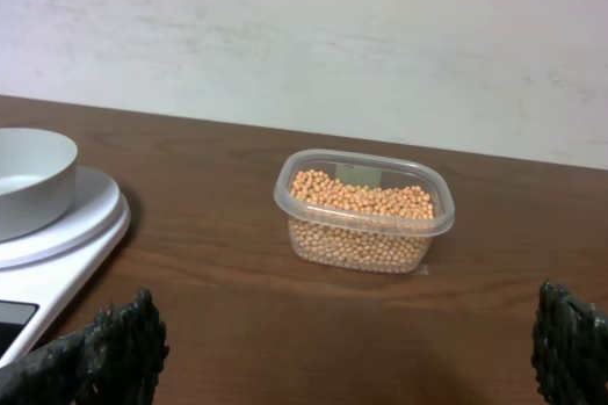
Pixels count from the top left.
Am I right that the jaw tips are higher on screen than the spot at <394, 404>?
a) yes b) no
a) yes

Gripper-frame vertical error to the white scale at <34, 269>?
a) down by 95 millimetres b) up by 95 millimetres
a) down by 95 millimetres

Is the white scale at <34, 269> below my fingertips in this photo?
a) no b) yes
a) no

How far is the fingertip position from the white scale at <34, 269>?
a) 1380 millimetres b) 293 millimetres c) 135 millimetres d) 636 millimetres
b) 293 millimetres

